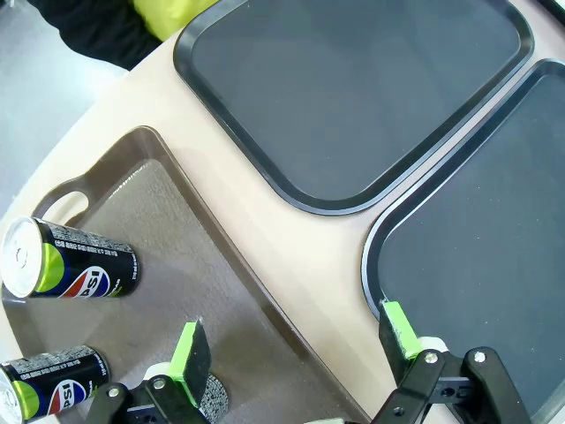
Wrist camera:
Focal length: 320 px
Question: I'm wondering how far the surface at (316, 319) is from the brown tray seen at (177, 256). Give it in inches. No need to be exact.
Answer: About 5 in.

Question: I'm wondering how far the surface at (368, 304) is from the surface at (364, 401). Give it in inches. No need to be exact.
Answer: About 3 in.

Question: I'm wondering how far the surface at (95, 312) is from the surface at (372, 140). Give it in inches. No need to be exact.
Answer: About 12 in.

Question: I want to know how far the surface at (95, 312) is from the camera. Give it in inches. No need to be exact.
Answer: About 10 in.

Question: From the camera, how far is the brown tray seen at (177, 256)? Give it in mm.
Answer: About 257 mm.

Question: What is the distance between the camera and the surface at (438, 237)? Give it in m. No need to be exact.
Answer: About 0.23 m.

